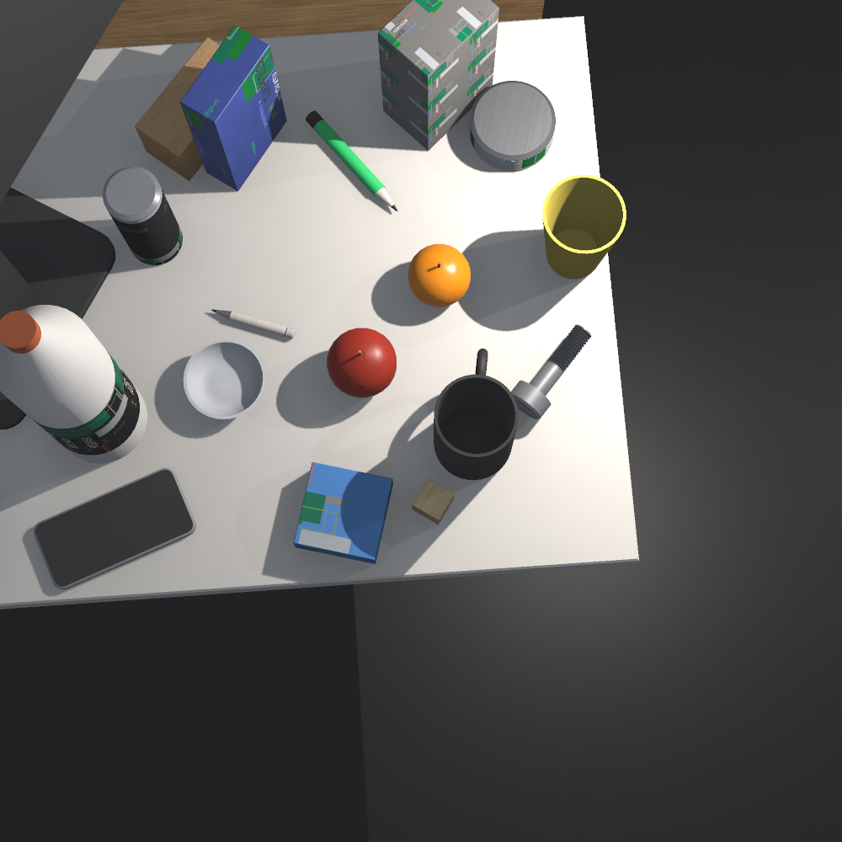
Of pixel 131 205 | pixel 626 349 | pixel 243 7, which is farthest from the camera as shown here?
pixel 626 349

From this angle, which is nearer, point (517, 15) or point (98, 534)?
point (98, 534)

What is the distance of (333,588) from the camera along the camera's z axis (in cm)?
230.6

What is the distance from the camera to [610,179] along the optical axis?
8.029 ft

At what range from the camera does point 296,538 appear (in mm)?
1419

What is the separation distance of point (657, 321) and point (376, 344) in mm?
1053

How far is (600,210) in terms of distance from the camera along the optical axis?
1453 millimetres

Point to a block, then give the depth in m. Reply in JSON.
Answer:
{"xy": [433, 501], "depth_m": 1.426}

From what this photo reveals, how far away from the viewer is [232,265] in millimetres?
1509

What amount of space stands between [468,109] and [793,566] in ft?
3.512

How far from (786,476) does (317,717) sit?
2.626 feet

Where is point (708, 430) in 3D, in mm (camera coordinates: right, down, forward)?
(444, 15, 2355)

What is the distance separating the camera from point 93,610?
230.1cm

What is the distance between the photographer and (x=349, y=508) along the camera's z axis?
1425 mm

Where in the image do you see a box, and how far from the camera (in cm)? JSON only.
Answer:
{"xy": [343, 513], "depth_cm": 142.4}

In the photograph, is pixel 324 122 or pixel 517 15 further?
pixel 517 15

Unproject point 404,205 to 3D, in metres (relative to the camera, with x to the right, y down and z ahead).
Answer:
(-0.016, -0.216, 1.521)

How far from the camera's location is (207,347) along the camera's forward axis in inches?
57.81

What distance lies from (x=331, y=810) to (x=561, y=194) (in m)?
1.153
